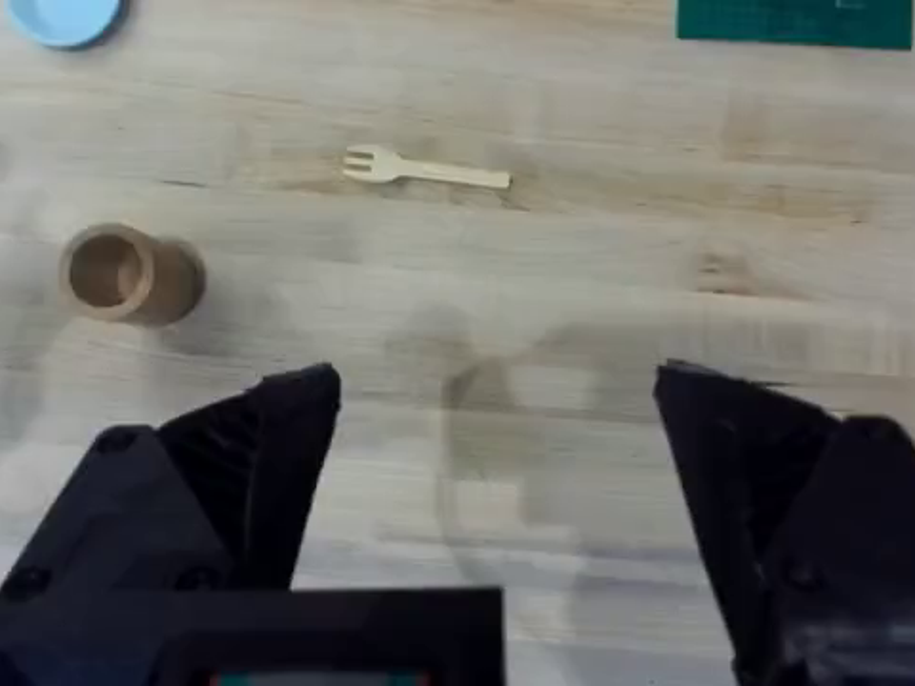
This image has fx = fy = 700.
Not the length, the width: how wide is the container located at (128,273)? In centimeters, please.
Something like 5.5cm.
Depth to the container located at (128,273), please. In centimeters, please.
It's about 44.4cm away.
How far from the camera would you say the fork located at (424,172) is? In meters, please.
Depth: 0.471m.
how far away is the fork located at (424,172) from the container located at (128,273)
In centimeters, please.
Close to 20.0cm.
